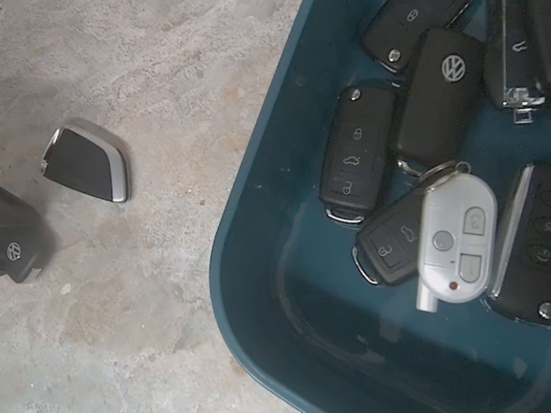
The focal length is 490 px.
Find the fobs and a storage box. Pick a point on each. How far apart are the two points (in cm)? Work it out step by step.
Fobs: at (437, 92), depth ≈ 24.5 cm
Storage box: at (272, 136), depth ≈ 24.1 cm
Offset across the image ≈ 8.6 cm
Depth offset = 24.5 - 24.1 = 0.4 cm
Total distance = sqrt(offset across the image^2 + depth offset^2) = sqrt(8.6^2 + 0.4^2) = 8.6 cm
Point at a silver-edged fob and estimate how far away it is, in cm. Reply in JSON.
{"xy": [87, 170], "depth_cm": 34.3}
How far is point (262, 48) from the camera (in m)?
0.32
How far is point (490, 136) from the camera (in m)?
0.25
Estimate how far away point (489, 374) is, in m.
0.23
